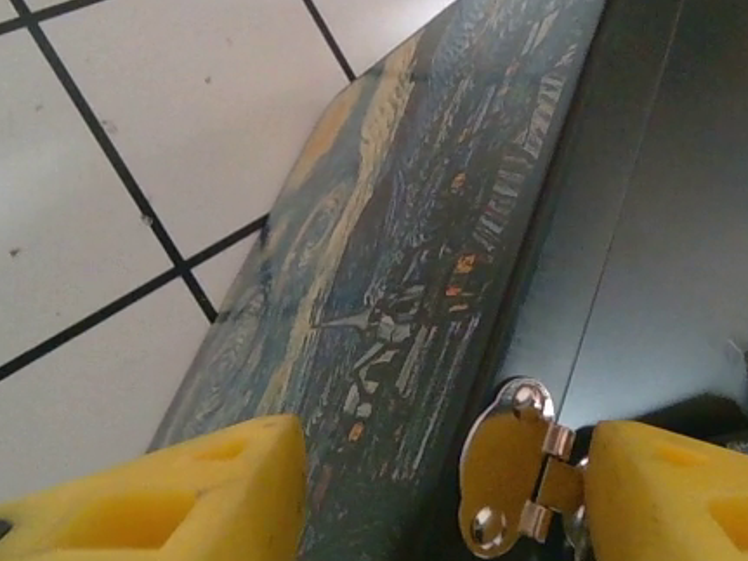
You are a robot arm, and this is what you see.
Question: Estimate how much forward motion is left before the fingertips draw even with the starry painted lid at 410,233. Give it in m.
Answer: around 0.060 metres

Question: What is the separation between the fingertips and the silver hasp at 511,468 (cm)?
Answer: around 1.0 centimetres

